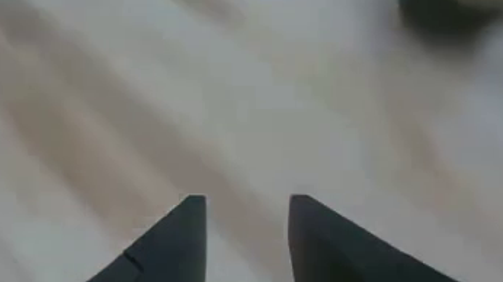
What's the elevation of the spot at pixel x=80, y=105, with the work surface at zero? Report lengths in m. 0.000
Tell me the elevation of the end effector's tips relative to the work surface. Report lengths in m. 0.151
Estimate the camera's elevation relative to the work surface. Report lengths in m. 0.248
